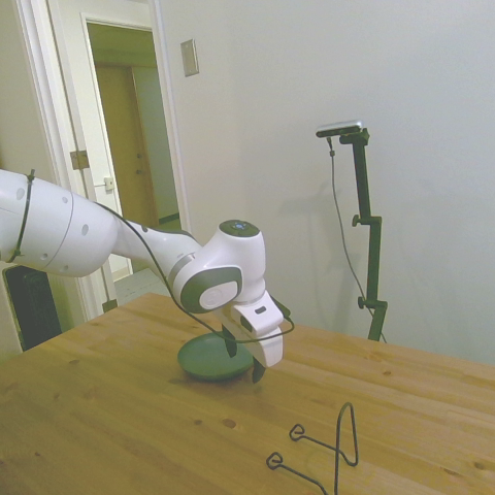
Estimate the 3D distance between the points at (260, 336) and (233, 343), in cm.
17.9
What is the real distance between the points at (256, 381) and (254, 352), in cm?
9.8
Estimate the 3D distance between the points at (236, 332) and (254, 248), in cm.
21.3
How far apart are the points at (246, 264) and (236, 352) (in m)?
0.299
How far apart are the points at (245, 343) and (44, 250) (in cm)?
44.0
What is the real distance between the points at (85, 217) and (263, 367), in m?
0.483
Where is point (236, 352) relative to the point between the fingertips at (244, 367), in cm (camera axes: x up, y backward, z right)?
2.6, -2.8, -1.6
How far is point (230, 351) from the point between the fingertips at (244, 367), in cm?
4.6
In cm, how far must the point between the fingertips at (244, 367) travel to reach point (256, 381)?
5.1
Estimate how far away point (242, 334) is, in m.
0.772
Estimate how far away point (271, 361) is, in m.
0.721
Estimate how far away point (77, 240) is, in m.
0.485
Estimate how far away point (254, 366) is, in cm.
79.3
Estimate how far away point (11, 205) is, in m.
0.439
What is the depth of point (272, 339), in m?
0.708
